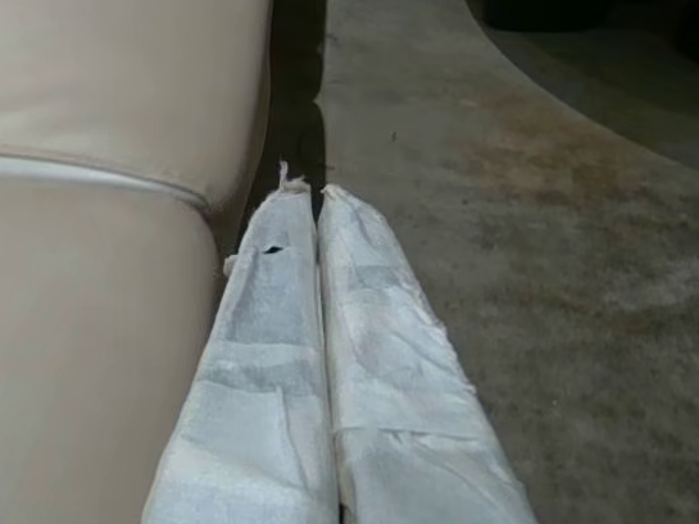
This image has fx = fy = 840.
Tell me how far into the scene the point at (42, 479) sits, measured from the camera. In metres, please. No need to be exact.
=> ~0.33 m
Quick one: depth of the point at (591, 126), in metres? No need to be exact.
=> ~1.41 m
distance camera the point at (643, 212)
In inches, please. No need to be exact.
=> ~50 in
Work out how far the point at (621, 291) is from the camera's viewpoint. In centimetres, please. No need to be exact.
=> ~114 cm
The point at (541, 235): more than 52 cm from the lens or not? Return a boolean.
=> true
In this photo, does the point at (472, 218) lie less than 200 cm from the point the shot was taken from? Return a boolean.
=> true
